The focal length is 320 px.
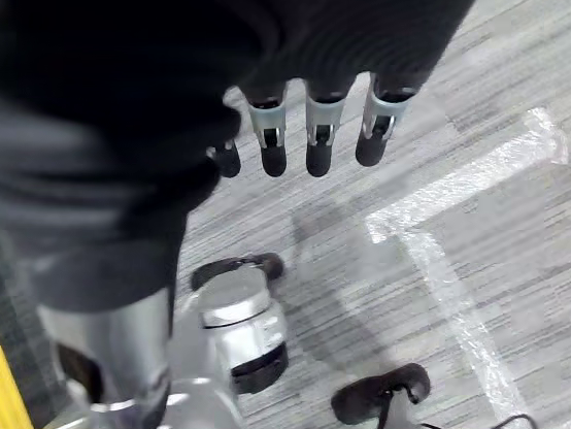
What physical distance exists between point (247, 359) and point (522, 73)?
68.6 cm

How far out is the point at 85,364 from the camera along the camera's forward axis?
0.218 ft

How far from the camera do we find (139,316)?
6.7cm

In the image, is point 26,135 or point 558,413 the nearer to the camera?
point 26,135

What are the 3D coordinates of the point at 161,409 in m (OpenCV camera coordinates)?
(-0.040, 0.062, 0.099)

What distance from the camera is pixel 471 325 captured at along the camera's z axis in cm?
59.8

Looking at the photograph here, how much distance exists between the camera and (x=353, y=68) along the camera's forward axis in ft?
0.332

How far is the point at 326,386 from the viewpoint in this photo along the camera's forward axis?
611 mm

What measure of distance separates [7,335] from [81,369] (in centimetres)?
77.8

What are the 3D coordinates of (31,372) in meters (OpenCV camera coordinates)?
(-0.502, 0.312, 0.601)

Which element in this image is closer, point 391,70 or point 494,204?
point 391,70

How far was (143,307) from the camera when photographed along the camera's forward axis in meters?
0.067

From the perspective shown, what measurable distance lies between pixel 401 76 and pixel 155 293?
0.098 m

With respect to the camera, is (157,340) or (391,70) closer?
(157,340)

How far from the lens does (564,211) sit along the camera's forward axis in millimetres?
603

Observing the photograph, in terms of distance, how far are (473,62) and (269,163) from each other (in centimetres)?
61.0

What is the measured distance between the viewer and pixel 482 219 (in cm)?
61.2
